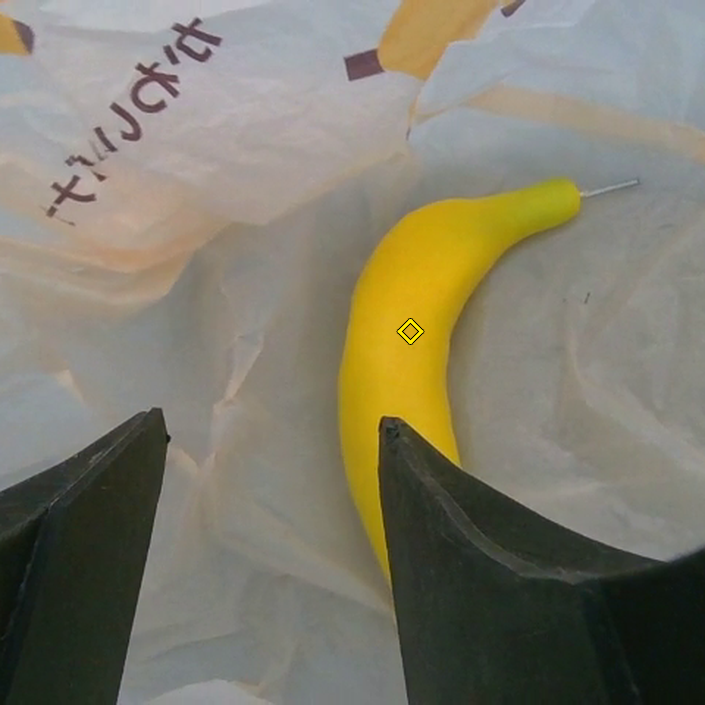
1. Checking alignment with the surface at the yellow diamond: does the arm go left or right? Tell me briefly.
To center on the surface at the yellow diamond, the arm must translate right.
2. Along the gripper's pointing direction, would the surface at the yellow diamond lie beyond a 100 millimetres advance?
no
